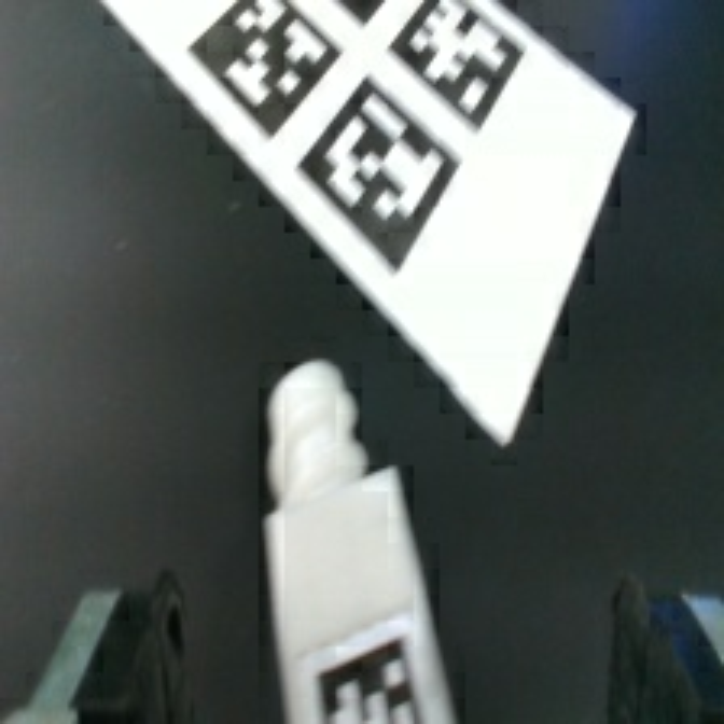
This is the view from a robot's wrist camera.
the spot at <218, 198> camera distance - 19 centimeters
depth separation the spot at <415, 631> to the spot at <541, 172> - 10 centimeters
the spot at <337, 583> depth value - 11 centimeters
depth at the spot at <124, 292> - 17 centimeters
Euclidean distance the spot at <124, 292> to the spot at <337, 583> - 10 centimeters
